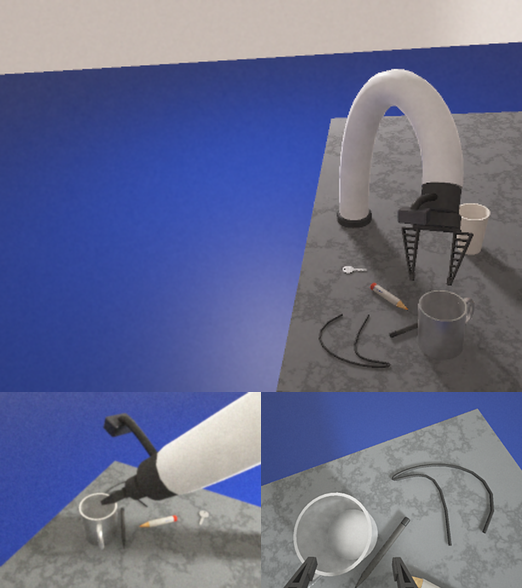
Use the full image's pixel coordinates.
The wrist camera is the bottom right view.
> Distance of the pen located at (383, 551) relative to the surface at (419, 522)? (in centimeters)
About 7.1 cm
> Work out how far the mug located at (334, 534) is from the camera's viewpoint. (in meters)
About 0.238 m
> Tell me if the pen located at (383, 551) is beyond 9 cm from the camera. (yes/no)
Yes
